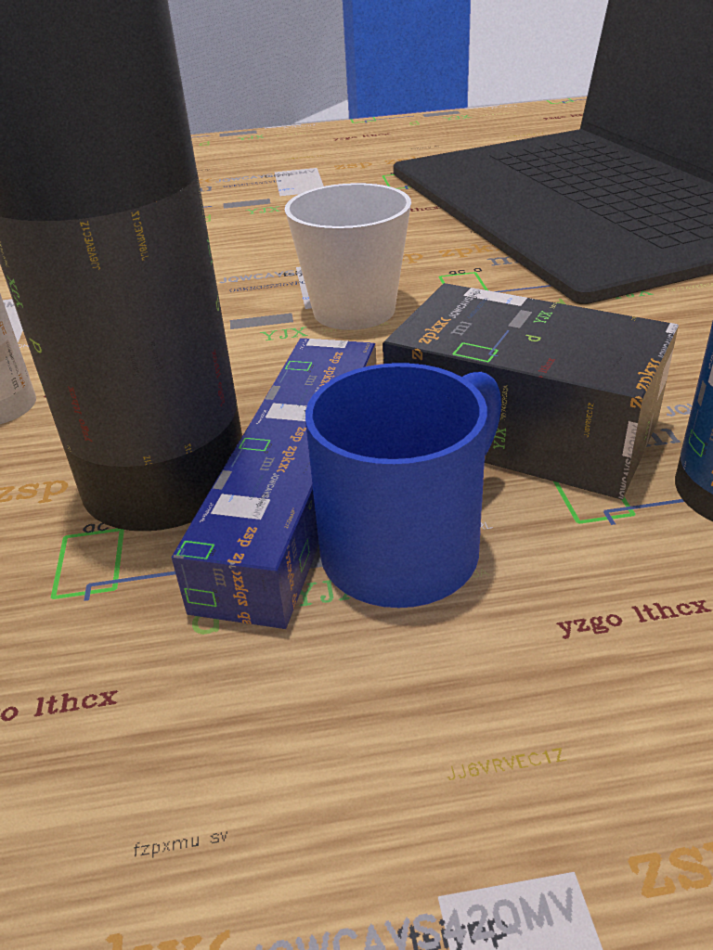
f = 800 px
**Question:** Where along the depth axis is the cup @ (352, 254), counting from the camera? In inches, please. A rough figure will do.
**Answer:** 20

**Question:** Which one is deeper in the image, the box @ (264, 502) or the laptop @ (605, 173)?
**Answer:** laptop

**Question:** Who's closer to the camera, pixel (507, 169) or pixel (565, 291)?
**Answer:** pixel (565, 291)

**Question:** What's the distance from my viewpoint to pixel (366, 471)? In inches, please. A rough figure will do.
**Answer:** 12

